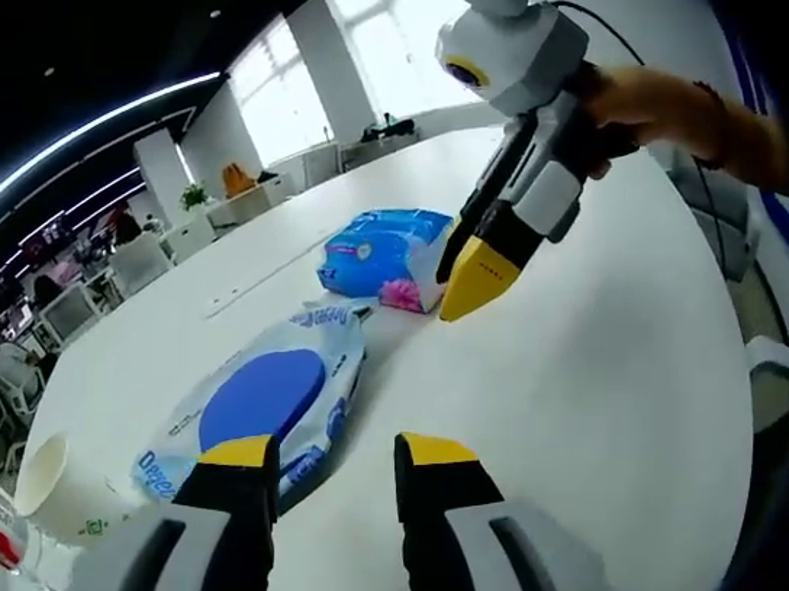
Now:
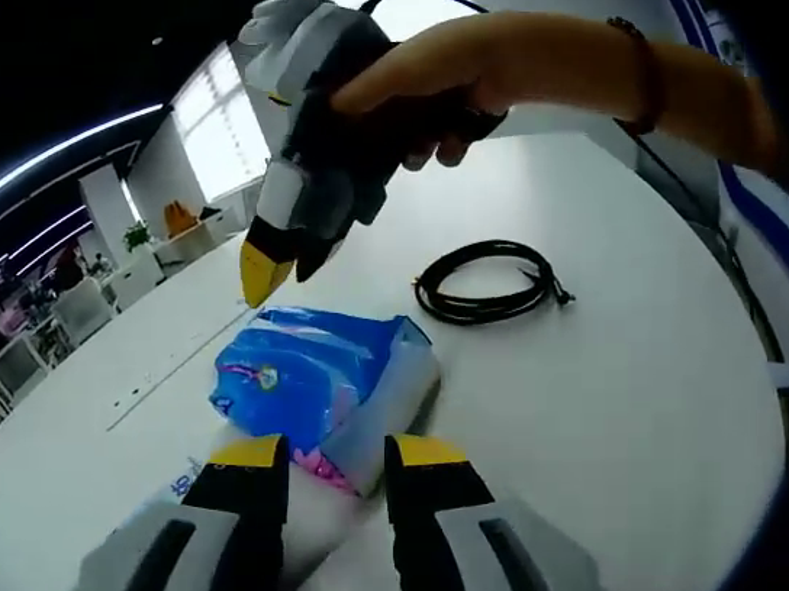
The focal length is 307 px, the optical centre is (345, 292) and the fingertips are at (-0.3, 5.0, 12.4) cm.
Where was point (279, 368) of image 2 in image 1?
[372, 244]
